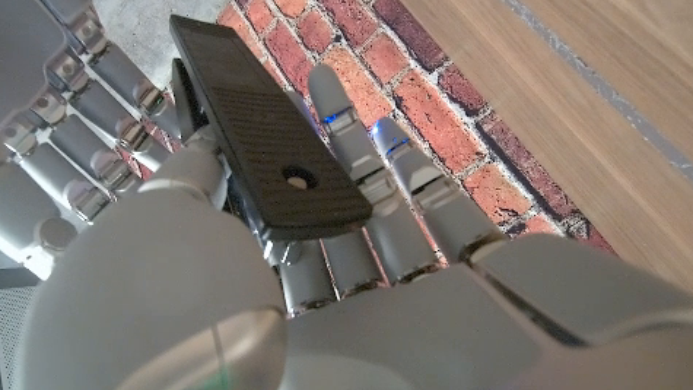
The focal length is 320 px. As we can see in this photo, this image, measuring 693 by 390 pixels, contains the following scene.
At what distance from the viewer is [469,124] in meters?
0.564

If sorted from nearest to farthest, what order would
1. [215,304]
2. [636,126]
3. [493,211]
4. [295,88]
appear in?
1. [215,304]
2. [636,126]
3. [493,211]
4. [295,88]

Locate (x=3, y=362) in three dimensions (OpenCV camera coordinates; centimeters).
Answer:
(-114.6, 51.5, 91.3)

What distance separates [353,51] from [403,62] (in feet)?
0.335

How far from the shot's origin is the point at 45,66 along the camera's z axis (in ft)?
0.460

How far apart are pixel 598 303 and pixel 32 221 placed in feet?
0.525

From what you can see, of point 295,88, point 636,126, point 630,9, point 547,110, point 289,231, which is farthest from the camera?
point 295,88

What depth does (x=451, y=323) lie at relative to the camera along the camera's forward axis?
6.3 centimetres

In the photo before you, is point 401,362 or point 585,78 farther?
point 585,78

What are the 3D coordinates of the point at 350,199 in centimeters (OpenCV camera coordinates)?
(0.1, 0.1, 9.8)

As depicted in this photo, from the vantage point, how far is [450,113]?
57.7 centimetres

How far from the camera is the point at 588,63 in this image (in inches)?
10.72

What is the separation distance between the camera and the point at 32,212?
4.02 inches

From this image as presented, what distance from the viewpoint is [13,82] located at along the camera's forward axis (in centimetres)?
13.0

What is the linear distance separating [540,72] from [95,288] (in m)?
0.390

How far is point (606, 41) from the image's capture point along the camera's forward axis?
242 millimetres

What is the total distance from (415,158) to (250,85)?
71 mm

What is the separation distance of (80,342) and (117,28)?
2.998 ft

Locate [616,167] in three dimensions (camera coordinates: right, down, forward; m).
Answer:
(0.241, -0.022, 0.335)

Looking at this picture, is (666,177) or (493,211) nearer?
(666,177)

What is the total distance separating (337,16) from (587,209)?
0.519m

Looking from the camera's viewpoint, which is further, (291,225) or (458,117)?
(458,117)

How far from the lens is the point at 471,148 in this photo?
1.831 feet
